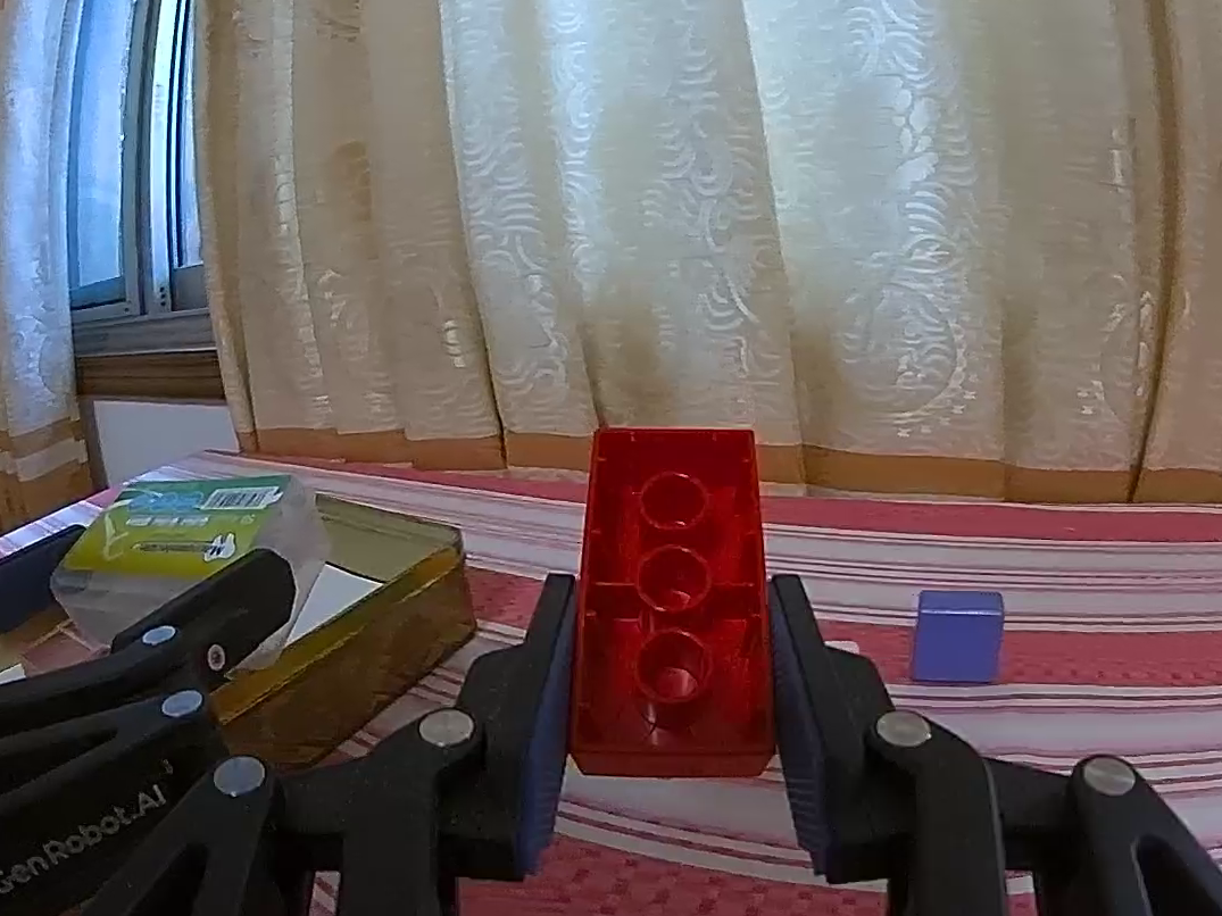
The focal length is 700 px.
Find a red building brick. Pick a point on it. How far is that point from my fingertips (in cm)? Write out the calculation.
Where the fingertips would meet: pixel (673, 606), depth ≈ 12.9 cm
Red building brick: pixel (672, 599), depth ≈ 11.7 cm
Forward = object depth − fingertip depth = 11.7 − 12.9 = -1.2 cm
Right of the fingertips ≈ 0.0 cm
Down from the fingertips ≈ -0.5 cm
Total distance = √(forward² + right² + down²) = √((-1.2)² + 0.0² + (-0.5)²) = 1.3 cm
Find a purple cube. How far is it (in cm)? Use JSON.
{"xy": [958, 635], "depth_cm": 27.3}
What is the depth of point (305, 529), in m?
0.163
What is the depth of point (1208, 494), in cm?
43.3
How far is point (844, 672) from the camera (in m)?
0.089
